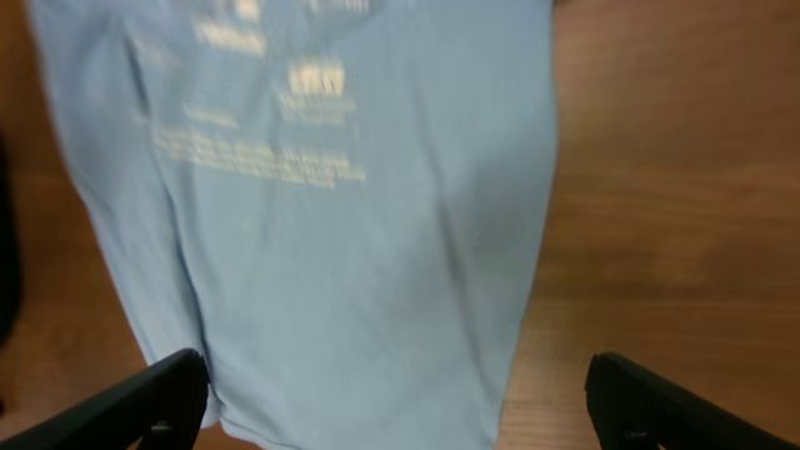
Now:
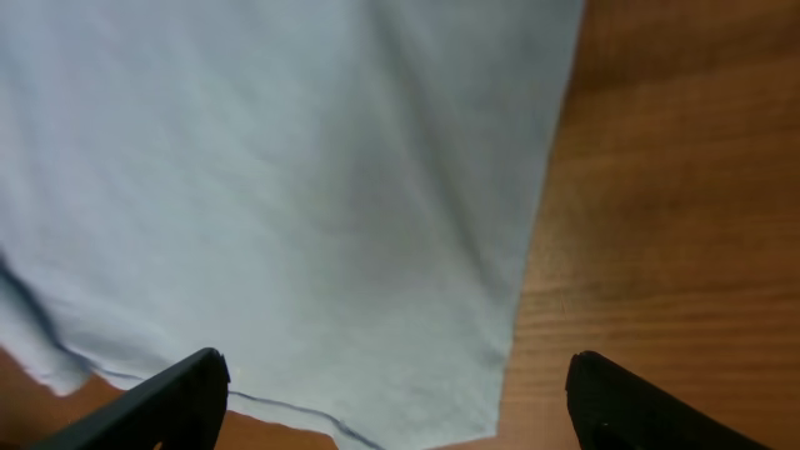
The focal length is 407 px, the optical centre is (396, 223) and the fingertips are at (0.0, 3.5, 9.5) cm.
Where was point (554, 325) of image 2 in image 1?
[524, 424]
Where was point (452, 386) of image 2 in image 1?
out of view
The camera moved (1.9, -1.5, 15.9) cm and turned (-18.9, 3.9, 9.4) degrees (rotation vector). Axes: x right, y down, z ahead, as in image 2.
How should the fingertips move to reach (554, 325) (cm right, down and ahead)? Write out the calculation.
Match in image 1: (524, 424)
Lens distortion: small
Without the rotation = (524, 424) rotated by (18.9, -3.9, -9.4) degrees = (502, 256)
Parallax in y = 256 - 325 = -69 px
Pixels from centre = 256 - 223 = 33 px
Depth = (focal length * move down - pixels from centre * move ahead) / parallax = (407 * (-1.5) - 33 * 15.9) / (-69) = (-610.5 - 524.7) / (-69) = -1135.2 / (-69) = 16.5 cm
Right of the camera = (x - centre x) * depth / focal length = (554 - 396) * 16.5 / 407 = 6.4 cm
Down from the camera = (y - centre y) * depth / focal length = (325 - 223) * 16.5 / 407 = 4.1 cm
From the fingertips = (right, down, depth) - fingertips = (6.4, 4.1, 16.5) - (0.0, 3.5, 9.5) = (6.4, 0.6, 7.0) cm
Is that point where the fingertips would close? no
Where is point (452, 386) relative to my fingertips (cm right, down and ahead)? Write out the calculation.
Match in image 1: out of view, so can't triangulate
Depth by eye: about 20.4 cm
Right of the camera = (x - centre x) * depth / focal length = (452 - 396) * 20.4 / 407 = 2.8 cm
Down from the camera = (y - centre y) * depth / focal length = (386 - 223) * 20.4 / 407 = 8.2 cm
From the fingertips = (right, down, depth) - fingertips = (2.8, 8.2, 20.4) - (0.0, 3.5, 9.5) = (2.8, 4.7, 10.9) cm
Is that point where the fingertips would close? no
